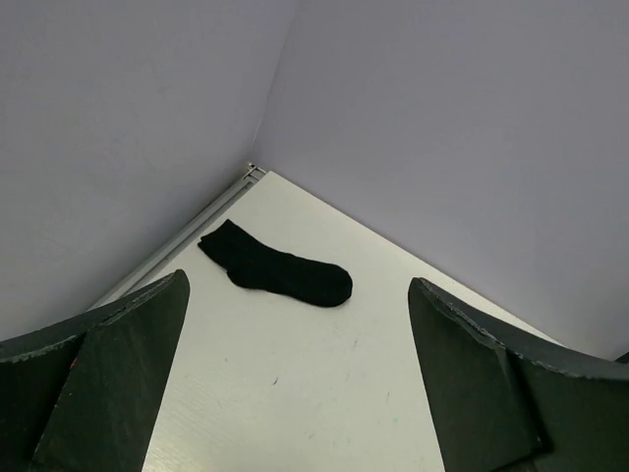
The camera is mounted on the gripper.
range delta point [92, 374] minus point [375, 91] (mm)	-544
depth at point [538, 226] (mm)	648
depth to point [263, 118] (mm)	740
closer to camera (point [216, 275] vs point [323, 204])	point [216, 275]
